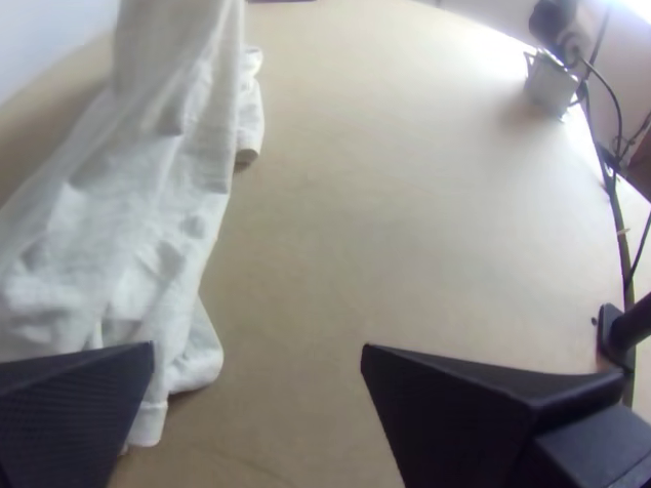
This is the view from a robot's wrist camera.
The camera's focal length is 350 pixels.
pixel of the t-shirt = 96,235
